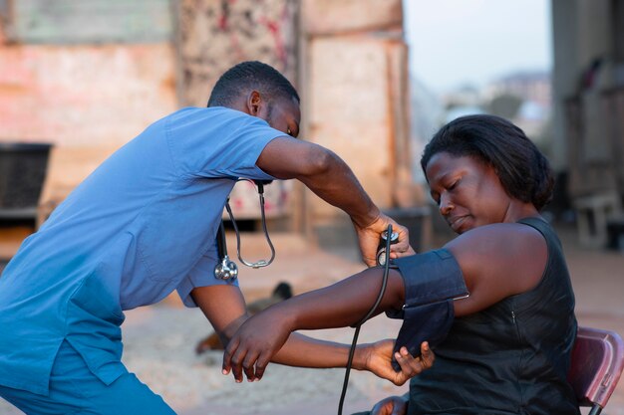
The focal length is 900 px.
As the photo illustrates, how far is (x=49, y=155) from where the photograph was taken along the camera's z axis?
8727 millimetres

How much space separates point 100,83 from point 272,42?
1.76 metres

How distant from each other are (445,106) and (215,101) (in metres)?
30.0

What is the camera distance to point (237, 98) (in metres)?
2.56

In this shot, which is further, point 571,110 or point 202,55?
point 571,110

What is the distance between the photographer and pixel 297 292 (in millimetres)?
6648

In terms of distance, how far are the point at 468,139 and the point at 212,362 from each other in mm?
3189

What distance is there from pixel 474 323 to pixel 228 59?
717 cm

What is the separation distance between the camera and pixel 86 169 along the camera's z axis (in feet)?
28.8

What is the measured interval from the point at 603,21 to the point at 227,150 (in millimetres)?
12884

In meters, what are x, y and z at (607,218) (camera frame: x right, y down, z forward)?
(3.74, 0.14, 11.41)

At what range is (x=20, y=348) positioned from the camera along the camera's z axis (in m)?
2.21

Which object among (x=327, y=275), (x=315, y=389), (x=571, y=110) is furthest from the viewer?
(x=571, y=110)

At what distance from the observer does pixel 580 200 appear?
11719 mm

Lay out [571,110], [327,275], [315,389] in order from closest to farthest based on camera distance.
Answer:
1. [315,389]
2. [327,275]
3. [571,110]

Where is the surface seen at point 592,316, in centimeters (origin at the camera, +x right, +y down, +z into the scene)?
(203, 79, 654)

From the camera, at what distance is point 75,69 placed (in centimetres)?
891

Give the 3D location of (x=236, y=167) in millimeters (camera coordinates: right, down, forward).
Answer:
(-185, -98, 2223)

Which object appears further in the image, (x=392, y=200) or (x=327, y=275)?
(x=392, y=200)

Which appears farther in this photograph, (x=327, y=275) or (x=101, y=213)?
(x=327, y=275)

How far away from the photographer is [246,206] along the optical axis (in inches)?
363

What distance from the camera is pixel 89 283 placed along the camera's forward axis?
7.21 feet

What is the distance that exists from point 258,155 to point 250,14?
285 inches
